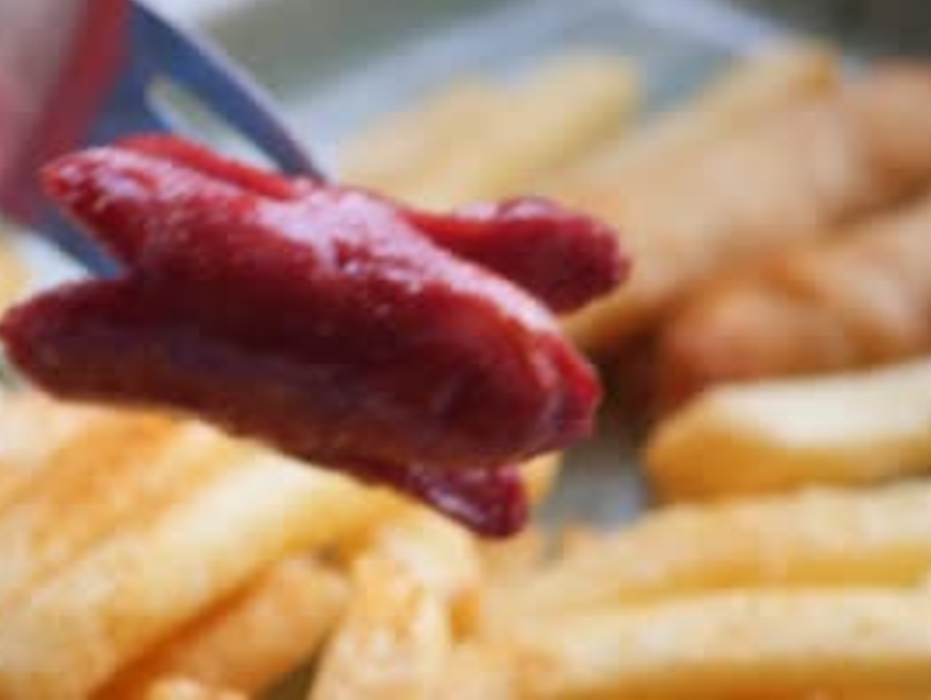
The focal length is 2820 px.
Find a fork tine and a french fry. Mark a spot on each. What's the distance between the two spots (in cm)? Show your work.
Fork tine: pixel (222, 92), depth ~ 32.3 cm
French fry: pixel (61, 519), depth ~ 29.9 cm
Difference across the image ~ 5.0 cm
Depth difference = 32.3 - 29.9 = 2.4 cm
Total distance = sqrt(difference across the image**2 + depth difference**2) = sqrt(5.0**2 + 2.4**2) = 5.5 cm
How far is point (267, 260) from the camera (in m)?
0.270
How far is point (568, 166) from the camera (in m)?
0.406
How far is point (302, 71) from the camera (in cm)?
44.3
